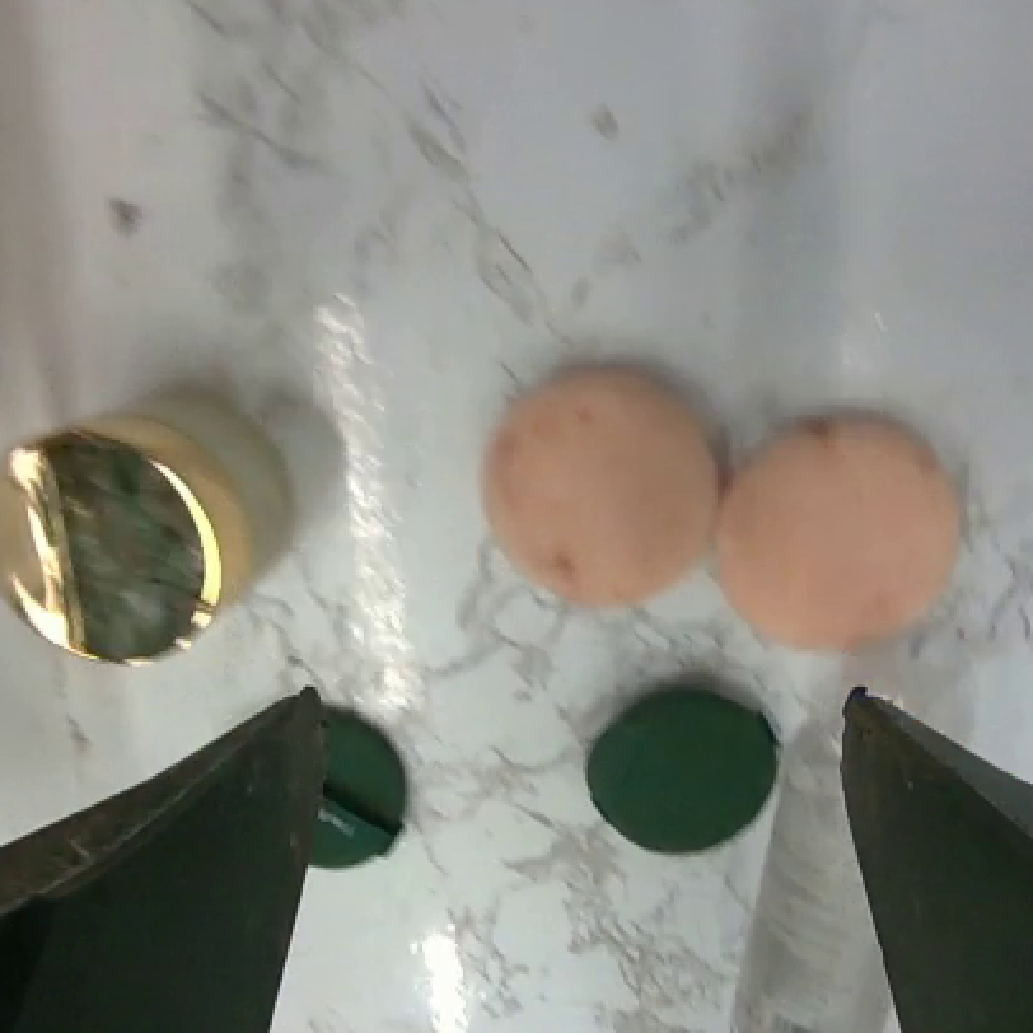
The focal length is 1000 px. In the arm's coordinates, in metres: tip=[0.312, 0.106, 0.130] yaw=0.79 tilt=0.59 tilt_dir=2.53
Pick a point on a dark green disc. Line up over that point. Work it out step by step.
Dark green disc: pixel (680, 769)
Spot straight below the gripper: (630, 551)
Gap right in the picture ≈ 0.013 m
Gap up in the picture ≈ -0.062 m
Picture right, in the arm's axes = (cos(yaw), sin(yaw)) = (cos(0.79), sin(0.79)) = (0.704, 0.710)
Picture up, in the arm's axes = (-sin(yaw), cos(yaw)) = (-0.710, 0.704)
Move = gap right × picture right + gap up × picture up = 0.013 × (0.704, 0.710) + (-0.062) × (-0.710, 0.704) = (0.053, -0.034) m
Goal = tip + move = (0.312, 0.106) + (0.053, -0.034) = (0.365, 0.072) m
Length of the move = √(0.053² + (-0.034)²) = 0.063 m
Lined up already (within 0.02 m)? 0.063 ≥ 0.02, so no
